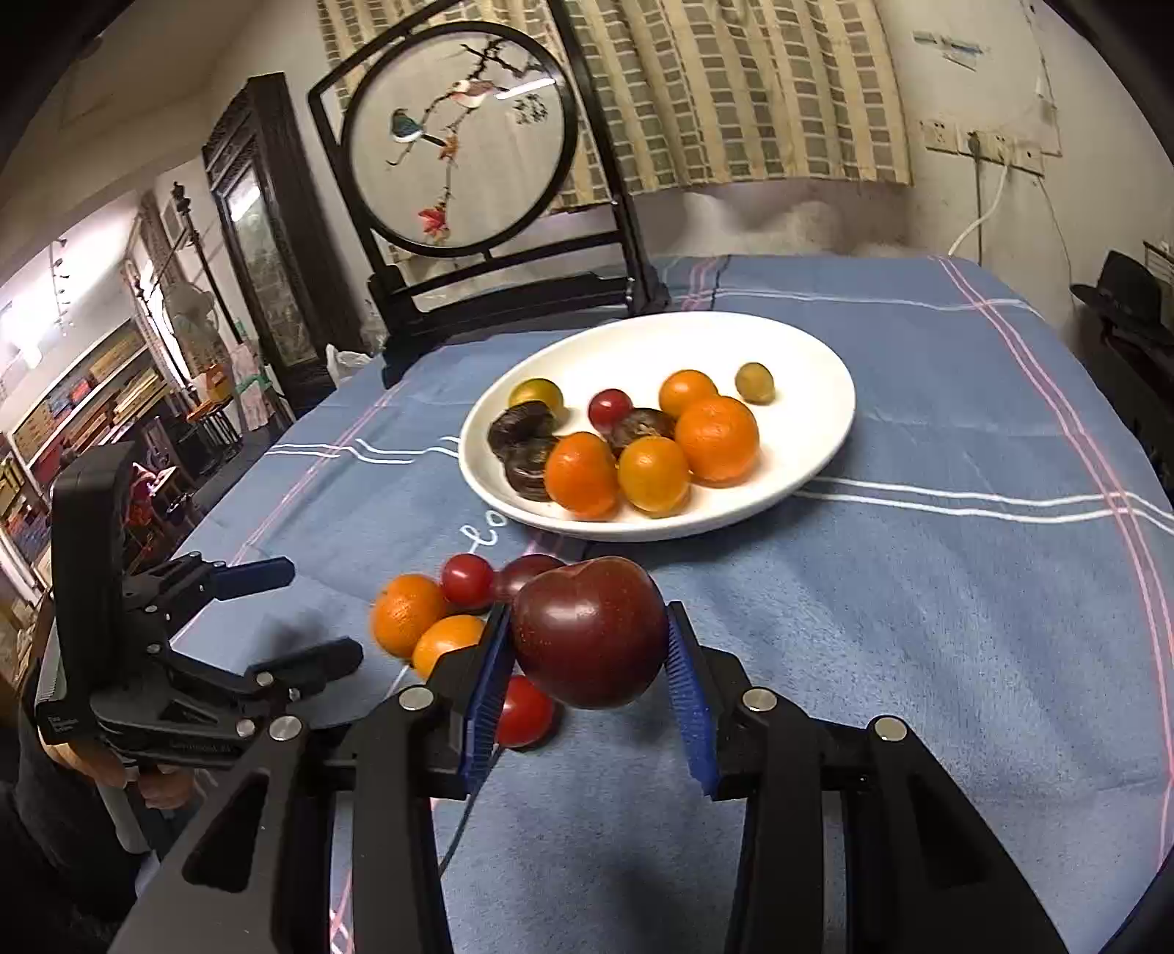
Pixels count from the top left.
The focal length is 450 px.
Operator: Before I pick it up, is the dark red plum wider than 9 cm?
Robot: No.
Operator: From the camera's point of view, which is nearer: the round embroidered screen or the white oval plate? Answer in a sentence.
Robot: The white oval plate is closer.
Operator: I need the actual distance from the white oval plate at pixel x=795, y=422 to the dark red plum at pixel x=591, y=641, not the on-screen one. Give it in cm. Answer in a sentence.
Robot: My estimate is 21.6 cm.
